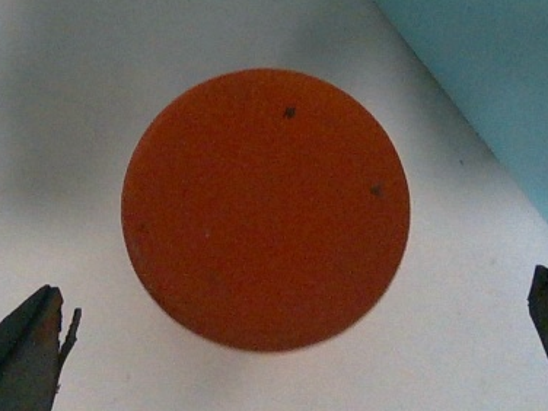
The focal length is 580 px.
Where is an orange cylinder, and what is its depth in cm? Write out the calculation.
Pixel: (267, 207)
Opposite edges: (121, 210), (408, 210)
Span in pixels = 408 - 121 = 287 px
True span ≈ 4.3 cm
Depth = focal length · true span / span in pixels = 580 · 4.3 / 287 = 8.7 cm
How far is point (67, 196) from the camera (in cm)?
16.6
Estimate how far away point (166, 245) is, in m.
0.085
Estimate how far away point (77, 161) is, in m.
0.167
